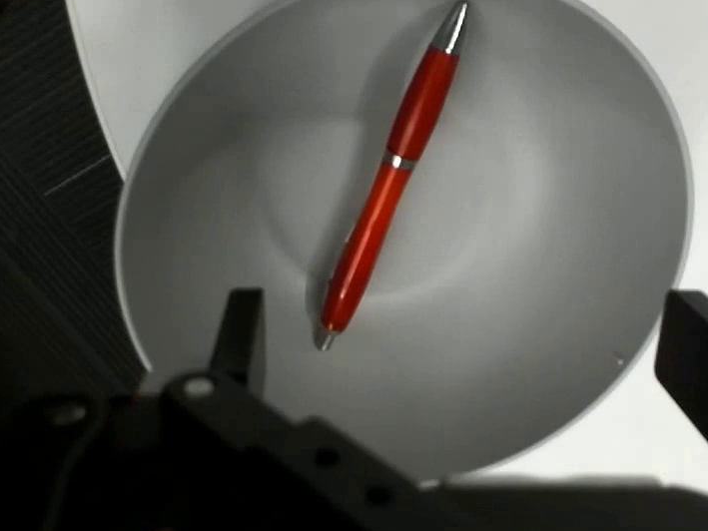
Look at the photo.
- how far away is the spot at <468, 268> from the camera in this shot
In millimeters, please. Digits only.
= 288
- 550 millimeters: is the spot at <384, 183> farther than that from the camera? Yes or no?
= no
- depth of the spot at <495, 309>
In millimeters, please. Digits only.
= 285
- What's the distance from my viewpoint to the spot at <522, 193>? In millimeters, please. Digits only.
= 271
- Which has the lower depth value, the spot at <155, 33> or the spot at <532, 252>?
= spot at <155, 33>
